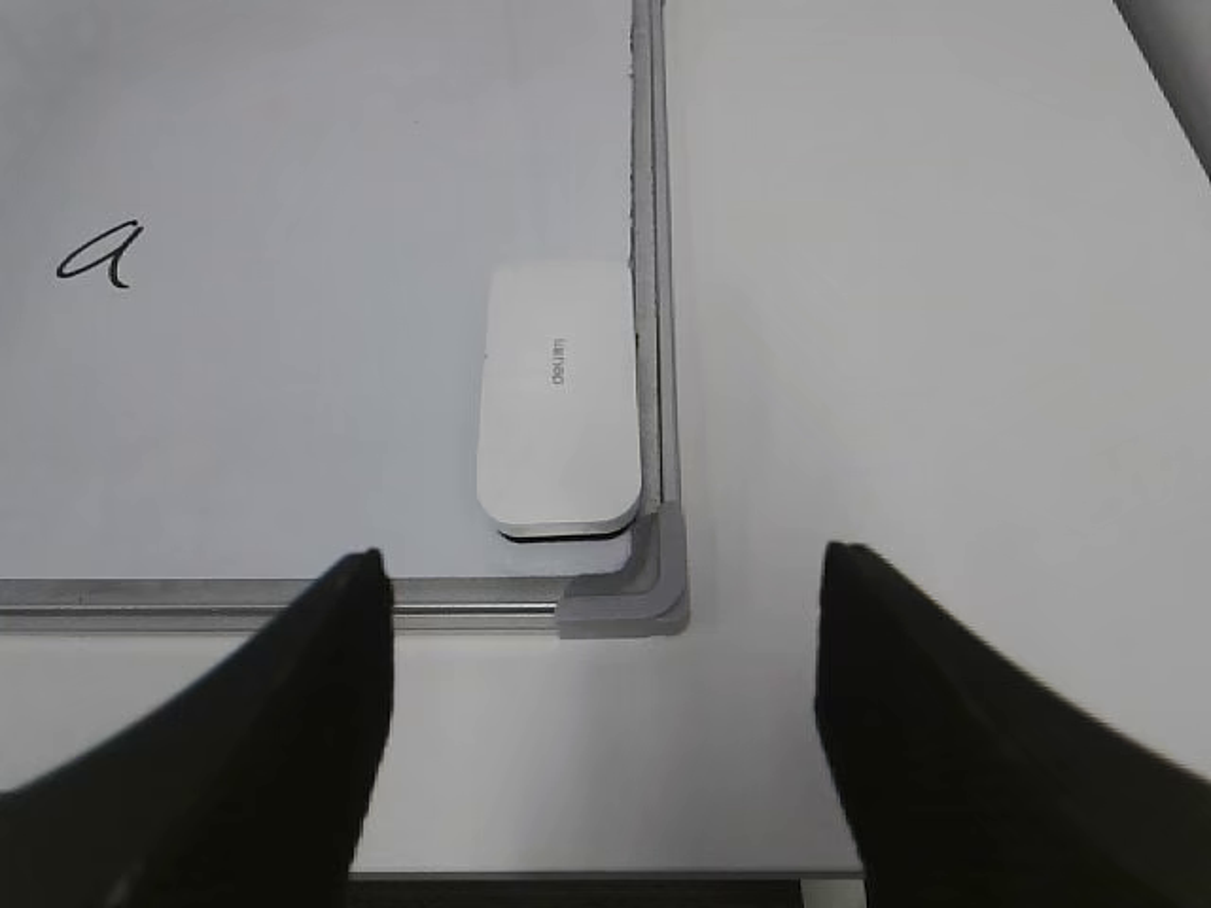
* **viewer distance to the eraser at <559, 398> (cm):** 37.3
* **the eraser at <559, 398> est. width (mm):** 65
